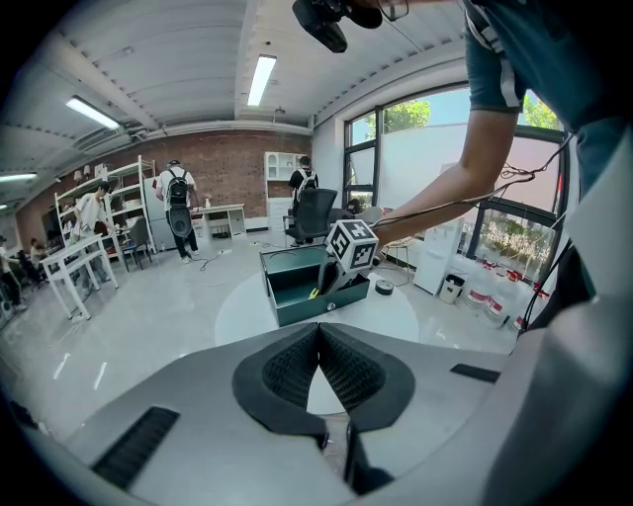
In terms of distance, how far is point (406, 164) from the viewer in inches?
85.01

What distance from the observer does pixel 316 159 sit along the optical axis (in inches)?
151.95

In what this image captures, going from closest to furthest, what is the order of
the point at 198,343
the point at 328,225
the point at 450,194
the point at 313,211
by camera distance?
the point at 450,194, the point at 198,343, the point at 313,211, the point at 328,225

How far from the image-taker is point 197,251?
2.564 meters

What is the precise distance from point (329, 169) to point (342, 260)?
3751 mm

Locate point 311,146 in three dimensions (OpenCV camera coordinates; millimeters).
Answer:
(-164, -3032, 3914)

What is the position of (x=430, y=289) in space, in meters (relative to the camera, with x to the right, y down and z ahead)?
(1.382, 0.487, 1.521)

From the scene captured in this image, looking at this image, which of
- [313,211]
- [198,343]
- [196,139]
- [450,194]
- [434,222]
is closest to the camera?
[450,194]

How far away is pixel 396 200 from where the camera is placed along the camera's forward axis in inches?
99.98

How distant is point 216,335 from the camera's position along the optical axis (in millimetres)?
250

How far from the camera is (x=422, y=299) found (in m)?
1.458

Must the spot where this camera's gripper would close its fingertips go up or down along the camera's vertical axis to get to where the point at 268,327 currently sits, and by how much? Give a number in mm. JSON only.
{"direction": "down", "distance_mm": 120}

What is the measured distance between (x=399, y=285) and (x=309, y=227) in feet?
4.581

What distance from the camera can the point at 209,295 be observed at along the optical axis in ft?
4.554

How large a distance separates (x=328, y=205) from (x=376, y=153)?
1759 millimetres

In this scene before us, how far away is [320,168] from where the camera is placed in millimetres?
3748

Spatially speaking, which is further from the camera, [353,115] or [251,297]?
[353,115]

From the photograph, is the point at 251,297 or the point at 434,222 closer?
the point at 434,222

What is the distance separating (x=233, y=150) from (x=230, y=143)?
0.200 meters

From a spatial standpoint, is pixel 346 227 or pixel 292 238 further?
pixel 292 238

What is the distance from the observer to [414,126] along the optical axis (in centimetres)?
180.1

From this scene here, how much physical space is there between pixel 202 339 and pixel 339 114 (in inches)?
173.23

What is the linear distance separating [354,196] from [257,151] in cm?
277.8

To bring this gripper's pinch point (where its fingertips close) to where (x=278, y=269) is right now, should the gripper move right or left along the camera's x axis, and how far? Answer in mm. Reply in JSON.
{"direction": "left", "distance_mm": 115}

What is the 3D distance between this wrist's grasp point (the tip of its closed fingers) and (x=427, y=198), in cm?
30.1

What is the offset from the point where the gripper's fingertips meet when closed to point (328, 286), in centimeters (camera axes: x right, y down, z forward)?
(2.4, 4.5, 27.6)

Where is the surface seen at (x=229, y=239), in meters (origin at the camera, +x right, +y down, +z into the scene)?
(-2.095, -0.226, 3.317)
